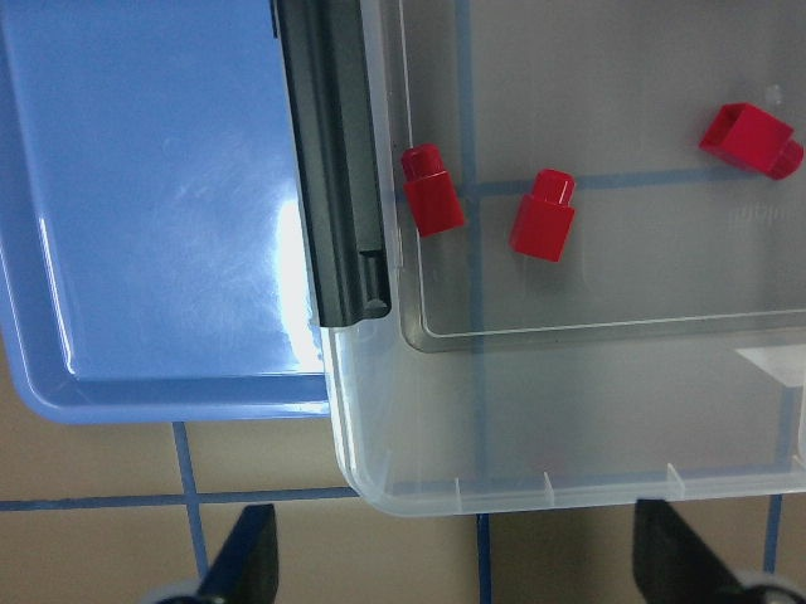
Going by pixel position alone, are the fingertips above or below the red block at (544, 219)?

below

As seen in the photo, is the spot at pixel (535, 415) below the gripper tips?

no

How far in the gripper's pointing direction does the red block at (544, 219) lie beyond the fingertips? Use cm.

22.9 cm

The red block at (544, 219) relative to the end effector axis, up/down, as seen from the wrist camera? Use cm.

8.7 cm up

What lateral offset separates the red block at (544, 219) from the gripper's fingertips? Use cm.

7.5 cm right

